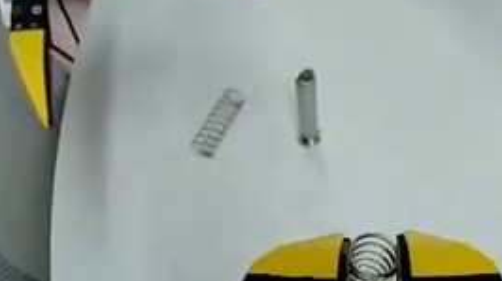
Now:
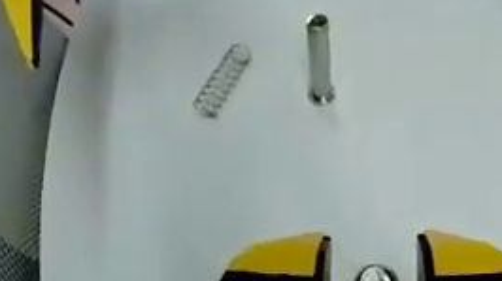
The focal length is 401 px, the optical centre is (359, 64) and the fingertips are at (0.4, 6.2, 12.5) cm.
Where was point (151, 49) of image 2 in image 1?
[149, 90]
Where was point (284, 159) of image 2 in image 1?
[274, 196]
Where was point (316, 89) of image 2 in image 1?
[304, 133]
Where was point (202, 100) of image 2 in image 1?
[199, 141]
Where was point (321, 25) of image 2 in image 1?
[309, 80]
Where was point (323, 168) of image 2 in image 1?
[311, 204]
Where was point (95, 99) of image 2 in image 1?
[96, 137]
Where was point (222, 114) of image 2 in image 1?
[217, 153]
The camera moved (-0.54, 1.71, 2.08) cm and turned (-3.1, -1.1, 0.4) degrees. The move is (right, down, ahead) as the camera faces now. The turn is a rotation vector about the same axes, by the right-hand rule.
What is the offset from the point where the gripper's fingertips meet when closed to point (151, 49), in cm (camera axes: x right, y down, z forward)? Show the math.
Match in image 1: (149, 90)
Lens distortion: too large to triangulate
Depth ≈ 26.8 cm
Right of the camera ≈ -15.4 cm
Down from the camera ≈ -1.1 cm
From the fingertips = (right, down, depth) - fingertips = (-15.4, -1.1, 26.8) - (0.4, 6.2, 12.5) = (-15.8, -7.3, 14.3) cm
If I closed now, would that point be between the fingertips? no
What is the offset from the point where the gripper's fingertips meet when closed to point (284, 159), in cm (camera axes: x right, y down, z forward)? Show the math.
Match in image 1: (274, 196)
Lens distortion: too large to triangulate
Depth ≈ 21.1 cm
Right of the camera ≈ -4.1 cm
Down from the camera ≈ 5.2 cm
From the fingertips = (right, down, depth) - fingertips = (-4.1, 5.2, 21.1) - (0.4, 6.2, 12.5) = (-4.5, -1.0, 8.6) cm
If I closed now, would that point be between the fingertips? no
